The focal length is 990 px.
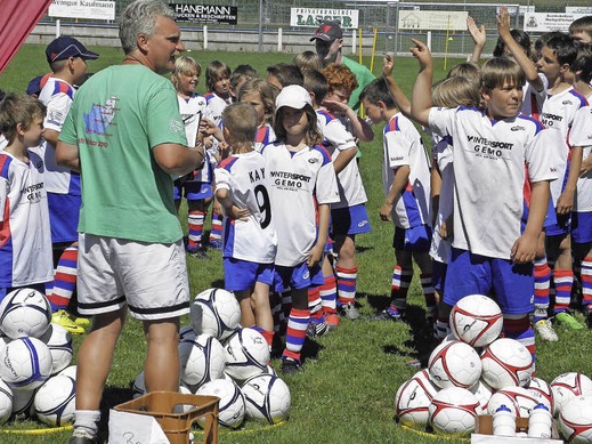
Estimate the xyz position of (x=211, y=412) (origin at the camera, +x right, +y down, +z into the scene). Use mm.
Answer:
(-425, 958, 4965)

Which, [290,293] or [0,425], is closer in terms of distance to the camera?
[0,425]

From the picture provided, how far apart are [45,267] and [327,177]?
2.19 metres

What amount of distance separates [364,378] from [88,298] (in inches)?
96.8

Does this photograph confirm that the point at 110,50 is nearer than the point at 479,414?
No

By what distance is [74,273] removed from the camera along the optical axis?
8.60 meters

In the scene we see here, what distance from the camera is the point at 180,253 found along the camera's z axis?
542 cm

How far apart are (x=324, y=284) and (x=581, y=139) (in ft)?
7.92

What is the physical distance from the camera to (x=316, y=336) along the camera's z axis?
826 centimetres

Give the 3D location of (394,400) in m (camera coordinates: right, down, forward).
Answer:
(0.66, 1.21, 6.72)

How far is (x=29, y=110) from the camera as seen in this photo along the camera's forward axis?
22.6 ft

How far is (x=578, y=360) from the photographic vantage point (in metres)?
7.69

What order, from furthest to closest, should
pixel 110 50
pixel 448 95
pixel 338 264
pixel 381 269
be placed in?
pixel 110 50
pixel 381 269
pixel 338 264
pixel 448 95

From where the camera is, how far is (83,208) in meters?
5.42

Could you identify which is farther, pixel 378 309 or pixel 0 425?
pixel 378 309

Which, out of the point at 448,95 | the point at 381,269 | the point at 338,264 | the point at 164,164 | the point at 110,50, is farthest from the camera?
the point at 110,50

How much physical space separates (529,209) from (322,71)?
3.34 meters

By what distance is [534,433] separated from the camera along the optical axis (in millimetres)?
5298

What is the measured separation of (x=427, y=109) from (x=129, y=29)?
229 centimetres

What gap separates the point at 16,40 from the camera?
9522 mm

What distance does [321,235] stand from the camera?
7494 millimetres

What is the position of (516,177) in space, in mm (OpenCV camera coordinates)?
(1424, -288, 6430)

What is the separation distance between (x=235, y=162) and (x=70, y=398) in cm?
211
